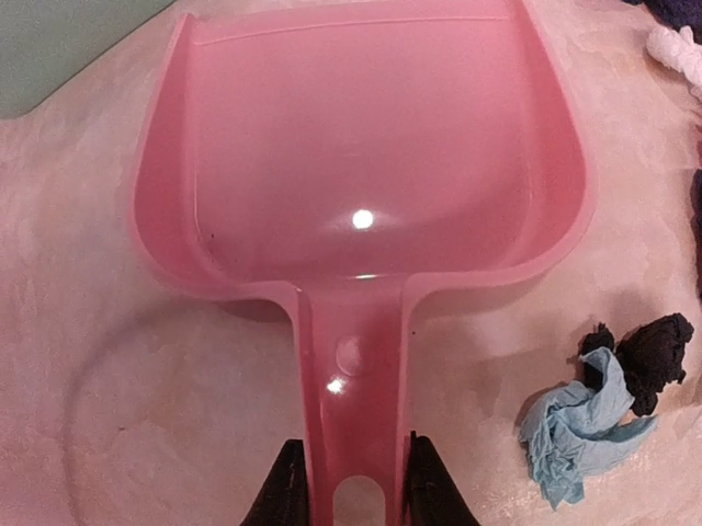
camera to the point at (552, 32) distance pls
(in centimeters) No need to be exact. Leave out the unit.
13
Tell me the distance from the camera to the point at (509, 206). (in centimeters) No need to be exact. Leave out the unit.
12
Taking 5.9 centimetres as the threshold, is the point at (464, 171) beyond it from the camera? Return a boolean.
true
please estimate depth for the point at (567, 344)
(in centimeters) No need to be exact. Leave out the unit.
11
